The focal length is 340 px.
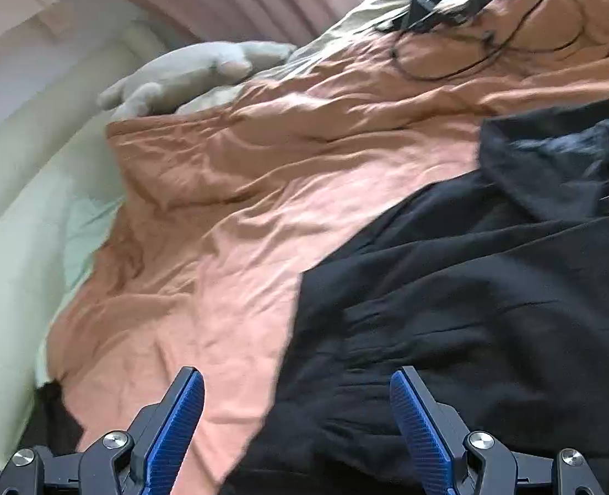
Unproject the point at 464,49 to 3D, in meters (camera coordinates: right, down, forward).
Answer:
(0.208, -0.263, 0.355)

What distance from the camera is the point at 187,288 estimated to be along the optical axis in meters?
0.454

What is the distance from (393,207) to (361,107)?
0.208 metres

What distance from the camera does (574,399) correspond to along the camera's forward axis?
10.0cm

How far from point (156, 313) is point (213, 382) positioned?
0.219 metres

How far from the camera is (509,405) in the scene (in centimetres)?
11.9

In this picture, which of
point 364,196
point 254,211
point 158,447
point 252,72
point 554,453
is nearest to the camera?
point 158,447

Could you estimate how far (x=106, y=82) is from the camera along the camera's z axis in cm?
107.9

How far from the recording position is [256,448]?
18.2 centimetres

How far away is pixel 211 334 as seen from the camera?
35.0 cm

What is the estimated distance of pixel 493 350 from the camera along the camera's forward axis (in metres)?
0.144

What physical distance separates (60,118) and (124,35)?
1.799 feet

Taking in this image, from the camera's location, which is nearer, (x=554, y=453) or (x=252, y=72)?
(x=554, y=453)

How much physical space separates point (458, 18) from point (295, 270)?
411 mm

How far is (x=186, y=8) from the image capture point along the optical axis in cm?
108.2

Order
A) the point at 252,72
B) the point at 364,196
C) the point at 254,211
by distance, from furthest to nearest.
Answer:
the point at 252,72, the point at 254,211, the point at 364,196

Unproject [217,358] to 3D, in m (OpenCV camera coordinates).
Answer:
(-0.086, 0.108, 0.317)

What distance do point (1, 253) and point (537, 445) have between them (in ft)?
3.634

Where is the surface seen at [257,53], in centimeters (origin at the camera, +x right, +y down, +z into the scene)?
(-12.8, -55.9, 85.9)

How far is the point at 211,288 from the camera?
0.416m

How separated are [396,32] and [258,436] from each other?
0.550 m

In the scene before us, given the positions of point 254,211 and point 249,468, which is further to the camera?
point 254,211
